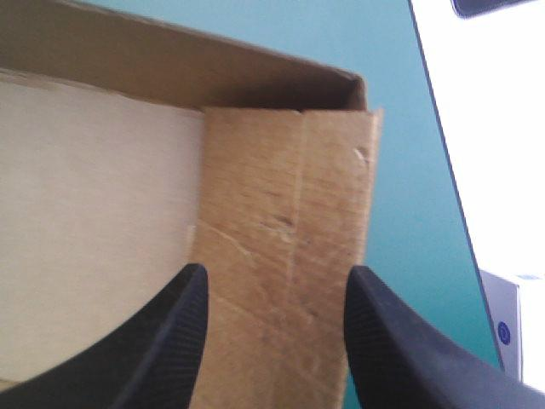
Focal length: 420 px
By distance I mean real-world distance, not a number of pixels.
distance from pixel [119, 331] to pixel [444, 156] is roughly 236 millimetres
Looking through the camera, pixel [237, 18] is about 248 millimetres away.
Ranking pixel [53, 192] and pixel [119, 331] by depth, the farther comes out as pixel [53, 192].
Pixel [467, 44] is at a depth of 281 millimetres.
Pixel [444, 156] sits 268 millimetres from the camera.
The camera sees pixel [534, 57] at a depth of 288 millimetres.
